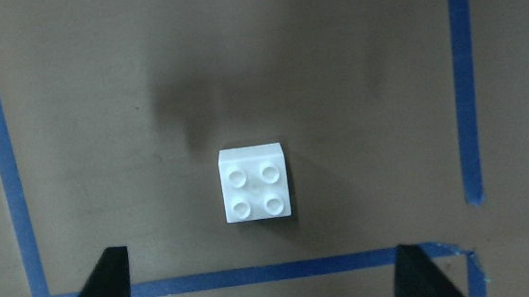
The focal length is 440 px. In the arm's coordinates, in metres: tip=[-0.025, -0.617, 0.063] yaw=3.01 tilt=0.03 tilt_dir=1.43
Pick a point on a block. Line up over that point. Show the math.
Block: pixel (253, 178)
Going straight down, the gripper lands at: (256, 200)
Offset right in the image ≈ -0.001 m
Offset up in the image ≈ 0.011 m
Image right, in the arm's axes = (cos(yaw), sin(yaw)) = (cos(3.01), sin(3.01)) = (-0.991, 0.131)
Image up, in the arm's axes = (-sin(yaw), cos(yaw)) = (-0.131, -0.991)
Move = offset right × image right + offset up × image up = -0.001 × (-0.991, 0.131) + 0.011 × (-0.131, -0.991) = (0.000, -0.011) m
Goal = tip + move = (-0.025, -0.617) + (0.000, -0.011) = (-0.025, -0.628) m
Length of the move = √(0.000² + (-0.011)²) = 0.011 m
Lined up before moving (within 0.02 m)? 0.011 < 0.02, so yes
